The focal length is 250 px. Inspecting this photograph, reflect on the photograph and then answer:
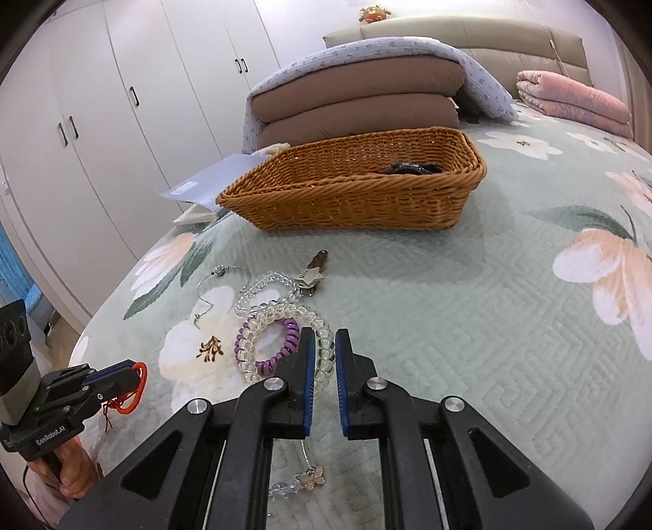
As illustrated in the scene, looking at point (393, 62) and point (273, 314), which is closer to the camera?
point (273, 314)

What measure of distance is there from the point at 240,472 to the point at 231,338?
0.513 ft

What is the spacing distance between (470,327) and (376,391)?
0.095 metres

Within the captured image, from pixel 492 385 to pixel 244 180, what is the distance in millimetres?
342

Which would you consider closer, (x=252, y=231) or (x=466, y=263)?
(x=466, y=263)

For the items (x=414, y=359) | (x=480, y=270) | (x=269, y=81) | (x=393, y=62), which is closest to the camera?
(x=414, y=359)

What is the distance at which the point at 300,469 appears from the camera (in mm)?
101

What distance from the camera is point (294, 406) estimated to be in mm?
72

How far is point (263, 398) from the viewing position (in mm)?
71

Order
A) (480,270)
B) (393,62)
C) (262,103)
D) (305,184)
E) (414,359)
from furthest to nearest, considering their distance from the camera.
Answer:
1. (262,103)
2. (393,62)
3. (305,184)
4. (480,270)
5. (414,359)

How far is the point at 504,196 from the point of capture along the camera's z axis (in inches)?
8.92

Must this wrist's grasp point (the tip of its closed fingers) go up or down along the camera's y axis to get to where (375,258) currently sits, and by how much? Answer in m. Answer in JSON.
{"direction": "up", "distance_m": 0.048}

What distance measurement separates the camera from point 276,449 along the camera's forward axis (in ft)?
0.372

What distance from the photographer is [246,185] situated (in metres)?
0.312

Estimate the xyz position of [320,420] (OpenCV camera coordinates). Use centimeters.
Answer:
(-0.2, 8.3, 12.2)

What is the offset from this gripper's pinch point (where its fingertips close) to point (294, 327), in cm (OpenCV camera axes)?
(-2.3, 0.3, 4.7)

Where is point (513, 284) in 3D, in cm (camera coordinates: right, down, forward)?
(13.8, 0.9, 14.4)

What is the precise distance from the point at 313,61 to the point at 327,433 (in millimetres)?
778

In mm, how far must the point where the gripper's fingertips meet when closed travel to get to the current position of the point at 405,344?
51

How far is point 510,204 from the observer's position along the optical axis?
0.211 metres

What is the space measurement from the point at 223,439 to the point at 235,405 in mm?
13

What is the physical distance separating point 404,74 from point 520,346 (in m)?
0.655

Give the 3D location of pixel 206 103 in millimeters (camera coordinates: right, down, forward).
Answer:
(-705, -1003, 1124)

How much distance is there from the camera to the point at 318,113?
23.97 inches

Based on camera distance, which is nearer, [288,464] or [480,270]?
[288,464]

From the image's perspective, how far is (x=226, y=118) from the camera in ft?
4.202

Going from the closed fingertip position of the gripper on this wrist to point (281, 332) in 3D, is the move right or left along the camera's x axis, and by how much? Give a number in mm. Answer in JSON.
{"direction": "left", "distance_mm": 34}
